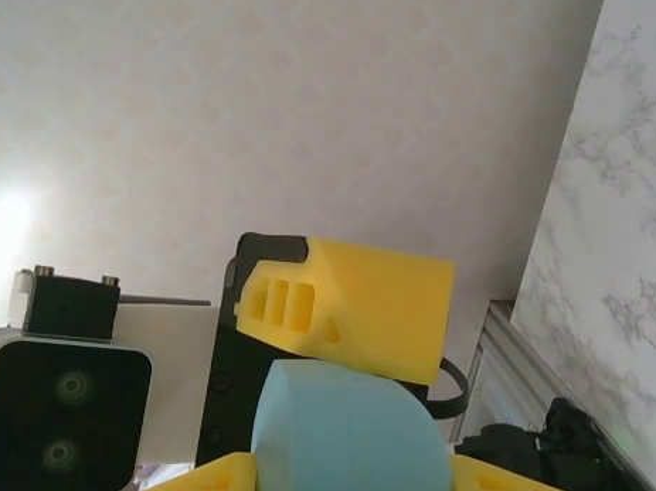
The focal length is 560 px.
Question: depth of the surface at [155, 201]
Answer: The camera is 67.5 centimeters from the surface at [155, 201].

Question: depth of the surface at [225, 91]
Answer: The camera is 64.4 centimeters from the surface at [225, 91].

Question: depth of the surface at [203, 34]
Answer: The camera is 62.0 centimeters from the surface at [203, 34].

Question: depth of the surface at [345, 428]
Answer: The camera is 7.7 centimeters from the surface at [345, 428].

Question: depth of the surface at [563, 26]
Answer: The camera is 67.6 centimeters from the surface at [563, 26].

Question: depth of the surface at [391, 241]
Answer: The camera is 74.1 centimeters from the surface at [391, 241].

